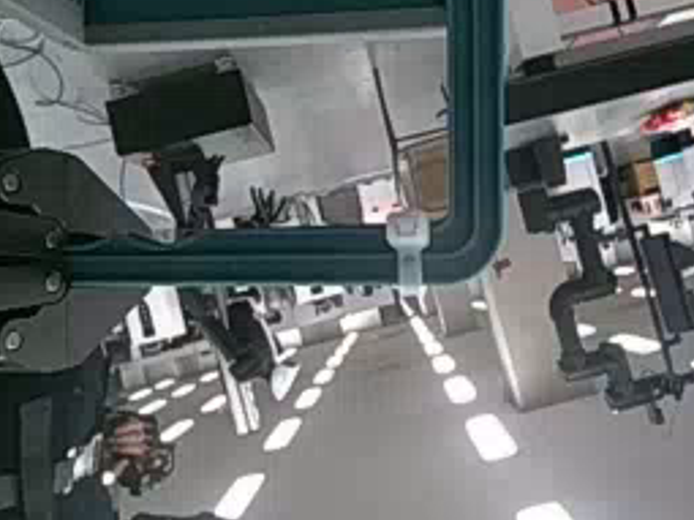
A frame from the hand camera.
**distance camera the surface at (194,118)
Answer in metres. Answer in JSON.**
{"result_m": 2.459}

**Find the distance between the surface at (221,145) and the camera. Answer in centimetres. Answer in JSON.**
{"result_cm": 262.0}

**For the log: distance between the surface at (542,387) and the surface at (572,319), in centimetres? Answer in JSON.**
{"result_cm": 420.2}

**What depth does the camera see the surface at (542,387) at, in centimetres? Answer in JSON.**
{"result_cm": 555.8}

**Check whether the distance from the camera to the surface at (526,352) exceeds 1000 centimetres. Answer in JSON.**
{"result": false}

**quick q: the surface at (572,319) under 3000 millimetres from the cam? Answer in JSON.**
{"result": true}

